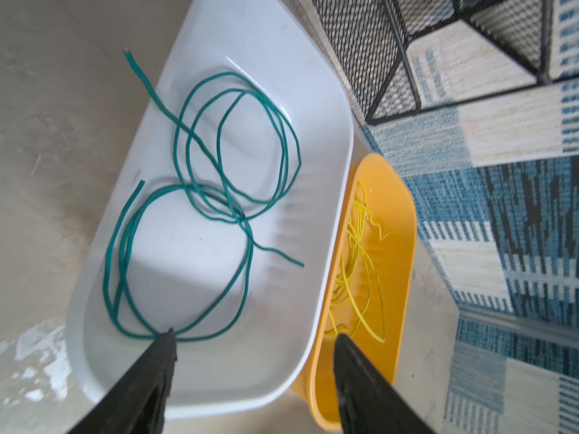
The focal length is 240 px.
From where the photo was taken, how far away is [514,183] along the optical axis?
1.368 feet

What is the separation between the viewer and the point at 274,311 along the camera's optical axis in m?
0.21

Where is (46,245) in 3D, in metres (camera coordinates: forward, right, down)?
(0.122, -0.141, 0.015)

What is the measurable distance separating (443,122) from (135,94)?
1.269 ft

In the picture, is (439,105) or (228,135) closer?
(228,135)

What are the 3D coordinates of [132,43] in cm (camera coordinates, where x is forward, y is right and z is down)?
(15.1, -10.9, -11.3)

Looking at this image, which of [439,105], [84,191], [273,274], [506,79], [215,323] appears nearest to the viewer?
[84,191]

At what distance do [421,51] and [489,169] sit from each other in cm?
21.0

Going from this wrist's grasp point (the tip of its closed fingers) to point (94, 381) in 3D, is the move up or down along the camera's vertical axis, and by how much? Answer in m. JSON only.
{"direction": "down", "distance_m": 0.021}

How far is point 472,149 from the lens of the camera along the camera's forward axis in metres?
0.39

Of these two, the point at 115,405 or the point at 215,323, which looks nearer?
the point at 115,405

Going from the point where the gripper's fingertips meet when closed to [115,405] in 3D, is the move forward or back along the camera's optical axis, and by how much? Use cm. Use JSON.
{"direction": "back", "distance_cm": 3.6}

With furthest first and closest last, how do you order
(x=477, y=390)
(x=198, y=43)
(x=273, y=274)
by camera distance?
(x=477, y=390), (x=273, y=274), (x=198, y=43)

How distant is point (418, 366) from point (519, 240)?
295 millimetres

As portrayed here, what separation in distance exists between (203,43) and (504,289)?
0.81 m

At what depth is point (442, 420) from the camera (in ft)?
2.24

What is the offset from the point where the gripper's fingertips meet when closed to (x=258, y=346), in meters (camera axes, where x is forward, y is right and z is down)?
(0.105, -0.012, 0.050)

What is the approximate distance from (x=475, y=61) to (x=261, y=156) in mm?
264

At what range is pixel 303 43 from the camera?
182 mm

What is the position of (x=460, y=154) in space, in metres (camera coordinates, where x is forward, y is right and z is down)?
(0.406, 0.251, -0.089)

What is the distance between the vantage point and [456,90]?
330mm

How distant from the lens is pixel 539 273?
0.58 m

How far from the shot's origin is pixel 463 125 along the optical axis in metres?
0.36

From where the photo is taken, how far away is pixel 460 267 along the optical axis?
668 mm

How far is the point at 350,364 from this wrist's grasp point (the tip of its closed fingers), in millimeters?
36

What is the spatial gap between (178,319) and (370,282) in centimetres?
24.6

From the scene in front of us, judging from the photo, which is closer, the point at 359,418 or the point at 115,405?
the point at 115,405
